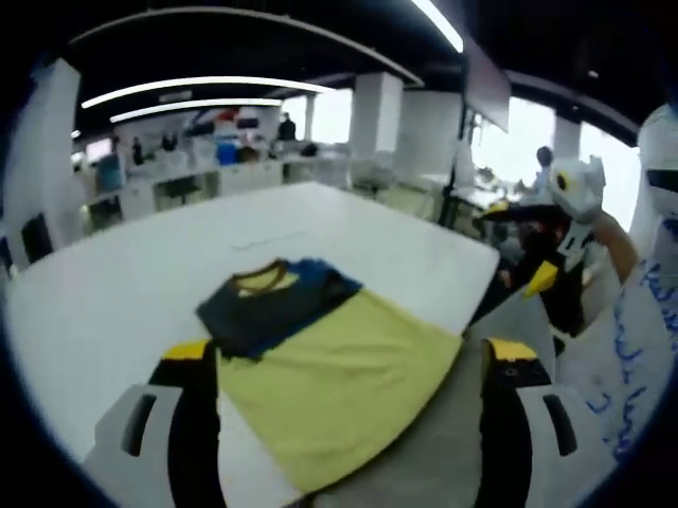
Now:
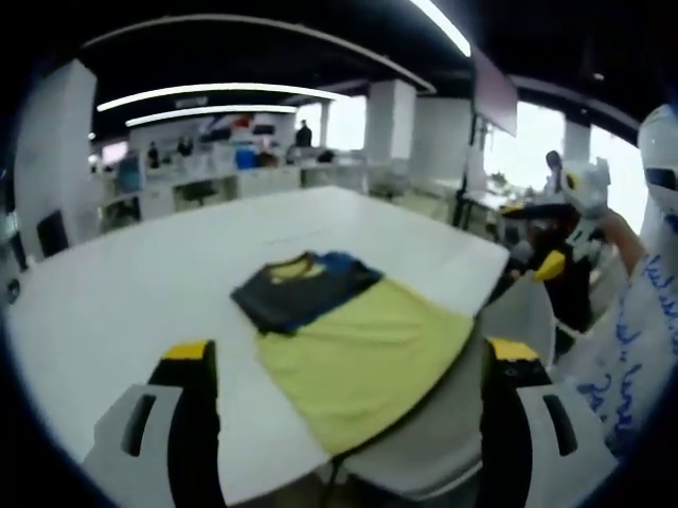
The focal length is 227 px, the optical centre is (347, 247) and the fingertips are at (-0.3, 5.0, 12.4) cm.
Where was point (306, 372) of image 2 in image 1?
[273, 403]
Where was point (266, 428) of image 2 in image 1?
[233, 462]
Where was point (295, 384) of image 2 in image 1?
[260, 417]
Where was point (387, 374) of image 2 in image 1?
[363, 406]
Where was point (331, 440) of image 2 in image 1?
[302, 478]
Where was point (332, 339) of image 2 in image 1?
[302, 364]
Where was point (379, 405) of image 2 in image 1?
[354, 442]
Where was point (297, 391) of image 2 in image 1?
[263, 424]
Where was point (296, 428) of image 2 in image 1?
[262, 464]
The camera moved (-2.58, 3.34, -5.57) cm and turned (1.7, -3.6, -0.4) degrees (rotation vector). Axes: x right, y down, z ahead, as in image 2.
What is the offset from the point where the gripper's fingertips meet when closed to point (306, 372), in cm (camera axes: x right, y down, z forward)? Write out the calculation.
Match in image 1: (273, 403)
Lens distortion: too large to triangulate
Depth by eye ≈ 29.8 cm
Right of the camera ≈ -6.0 cm
Down from the camera ≈ 18.6 cm
Offset = (right, down, depth) − fingertips = (-6.0, 18.6, 29.8) − (-0.3, 5.0, 12.4) = (-5.7, 13.6, 17.4) cm
Between the fingers? no
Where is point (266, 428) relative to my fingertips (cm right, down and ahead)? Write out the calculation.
Match in image 1: (233, 462)
Lens distortion: too large to triangulate
Depth by eye ≈ 20.6 cm
Right of the camera ≈ -10.3 cm
Down from the camera ≈ 23.1 cm
Offset = (right, down, depth) − fingertips = (-10.3, 23.1, 20.6) − (-0.3, 5.0, 12.4) = (-10.0, 18.1, 8.2) cm
Between the fingers? no
